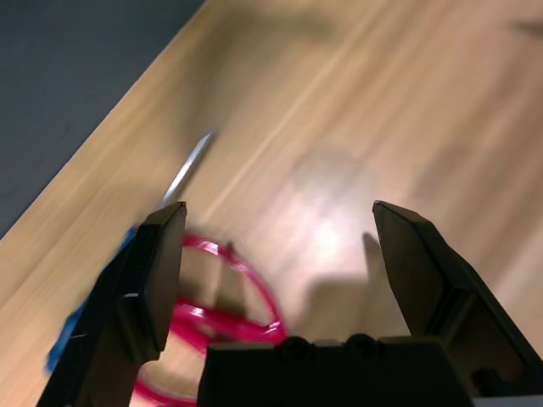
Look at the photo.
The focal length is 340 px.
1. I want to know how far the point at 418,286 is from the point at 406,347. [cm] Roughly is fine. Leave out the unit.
4
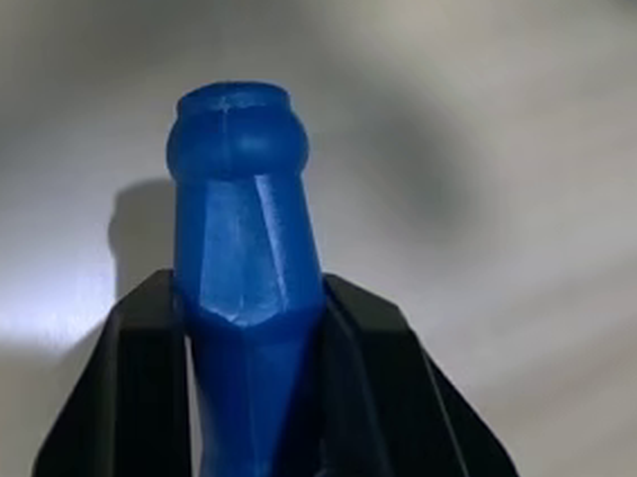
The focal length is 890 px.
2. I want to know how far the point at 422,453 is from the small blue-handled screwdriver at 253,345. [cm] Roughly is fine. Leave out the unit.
3
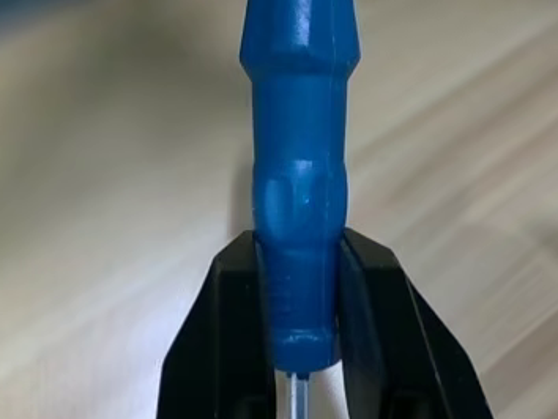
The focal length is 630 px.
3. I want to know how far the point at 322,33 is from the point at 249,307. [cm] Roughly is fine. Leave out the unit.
5
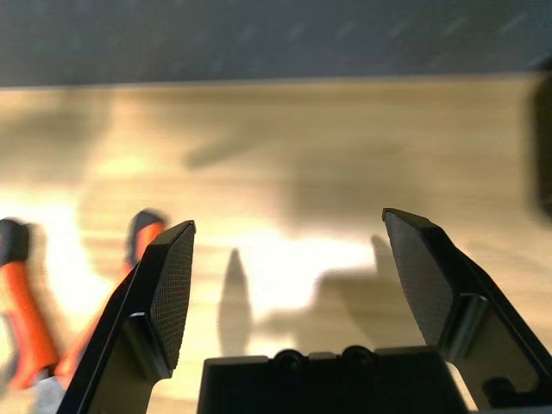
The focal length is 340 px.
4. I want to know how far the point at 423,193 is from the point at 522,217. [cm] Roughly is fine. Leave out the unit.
6
